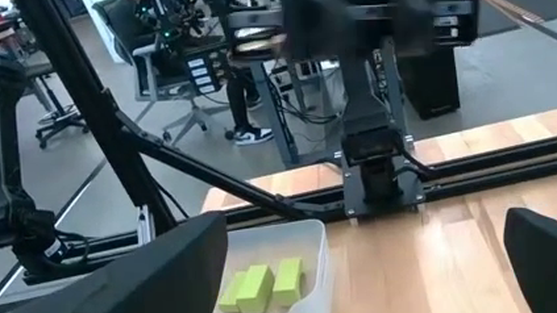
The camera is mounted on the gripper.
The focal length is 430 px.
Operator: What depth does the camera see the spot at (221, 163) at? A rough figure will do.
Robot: about 260 cm
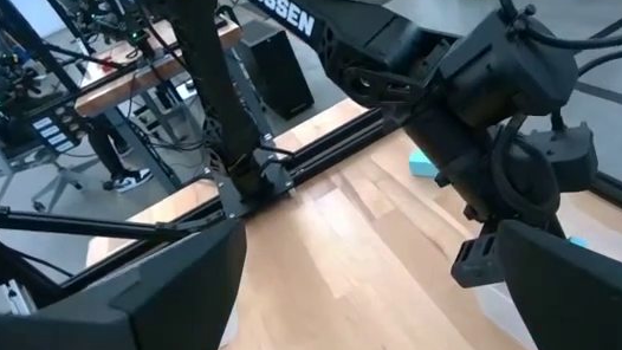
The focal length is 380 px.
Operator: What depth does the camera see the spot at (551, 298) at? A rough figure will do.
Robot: about 8 cm
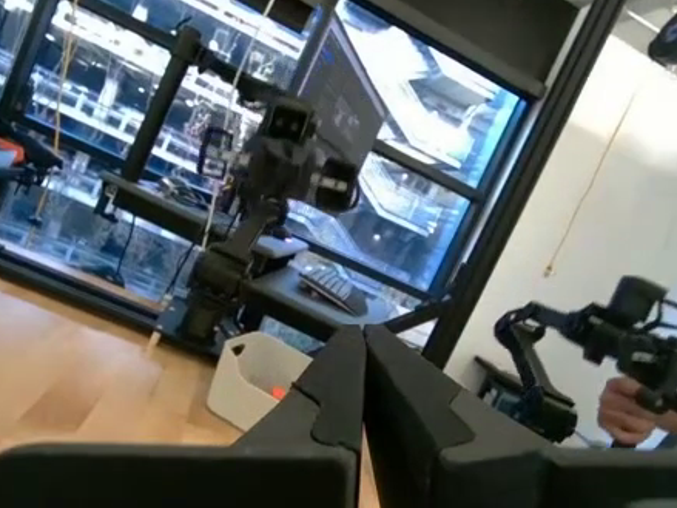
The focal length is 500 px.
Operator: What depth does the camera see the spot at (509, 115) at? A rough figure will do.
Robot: about 366 cm
